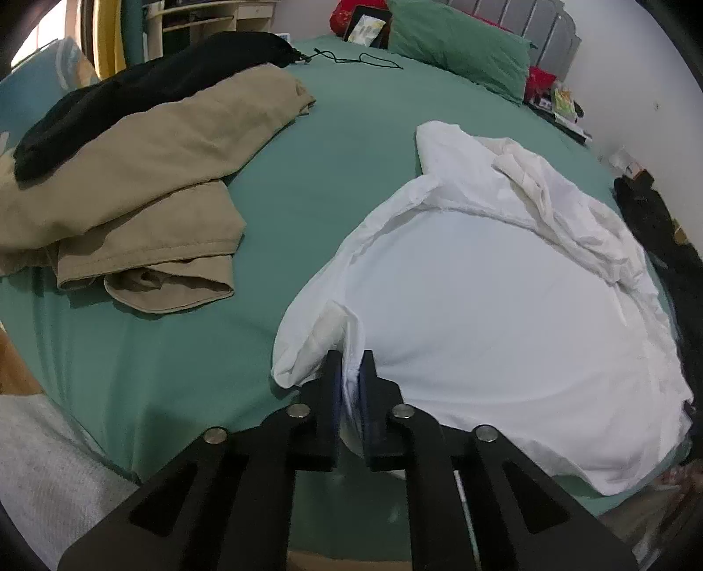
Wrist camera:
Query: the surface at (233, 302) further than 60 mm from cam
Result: Yep.
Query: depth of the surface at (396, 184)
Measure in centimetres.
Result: Approximately 21.2 cm.
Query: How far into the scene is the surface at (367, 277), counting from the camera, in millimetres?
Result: Approximately 150 mm.
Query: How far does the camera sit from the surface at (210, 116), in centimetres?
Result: Approximately 15.2 cm.
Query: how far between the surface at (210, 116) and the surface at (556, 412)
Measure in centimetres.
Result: Approximately 33.9 cm.
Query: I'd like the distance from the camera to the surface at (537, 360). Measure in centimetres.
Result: Approximately 15.2 cm.
